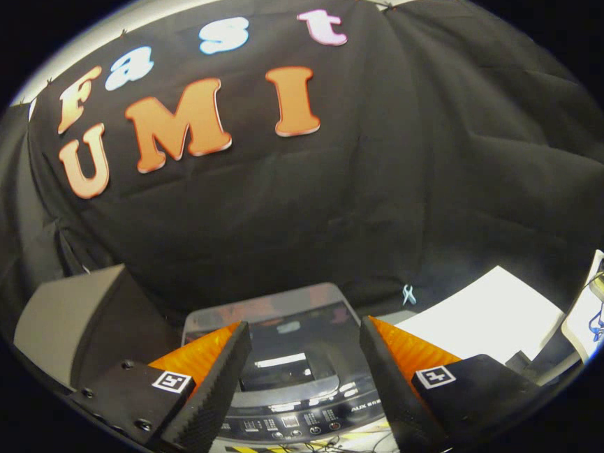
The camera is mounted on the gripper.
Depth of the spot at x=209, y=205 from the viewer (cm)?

78.1 cm.

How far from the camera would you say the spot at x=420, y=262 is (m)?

I'd say 1.062 m.

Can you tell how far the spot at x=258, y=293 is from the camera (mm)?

Estimated at 1003 mm.

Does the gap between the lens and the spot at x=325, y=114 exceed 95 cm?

no

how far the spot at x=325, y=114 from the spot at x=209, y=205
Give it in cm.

Roughly 56.4 cm.

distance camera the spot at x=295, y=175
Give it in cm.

About 79.8 cm from the camera.

